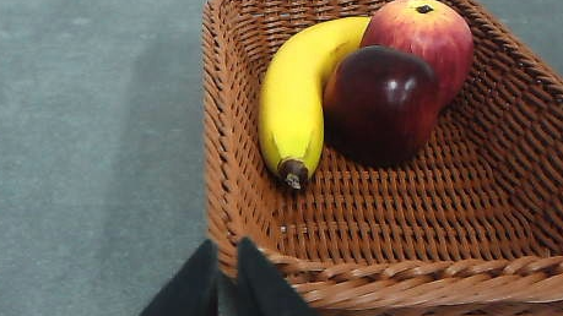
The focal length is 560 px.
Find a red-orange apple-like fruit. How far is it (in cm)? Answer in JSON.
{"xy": [418, 26], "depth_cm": 33.6}
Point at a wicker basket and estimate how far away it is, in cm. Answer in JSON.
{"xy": [481, 234], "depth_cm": 27.8}
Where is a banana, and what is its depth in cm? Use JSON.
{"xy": [290, 124], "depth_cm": 29.5}
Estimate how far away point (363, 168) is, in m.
0.32
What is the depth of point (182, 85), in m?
0.43
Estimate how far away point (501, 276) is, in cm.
19.0
